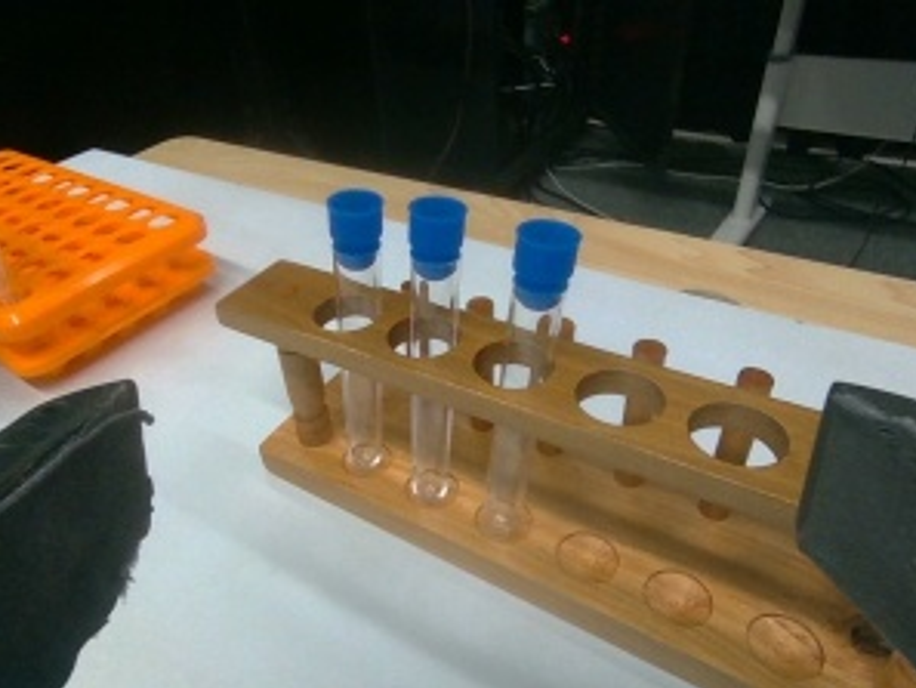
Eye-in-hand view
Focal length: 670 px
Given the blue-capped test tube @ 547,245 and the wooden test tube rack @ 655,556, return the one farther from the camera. The farther one is the wooden test tube rack.
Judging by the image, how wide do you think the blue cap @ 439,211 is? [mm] Just about 14 mm.
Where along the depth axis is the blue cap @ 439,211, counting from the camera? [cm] About 18.2 cm.
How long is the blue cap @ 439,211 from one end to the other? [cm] 2.3 cm end to end.
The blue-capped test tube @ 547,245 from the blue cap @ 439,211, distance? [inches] About 1.4 in apart.
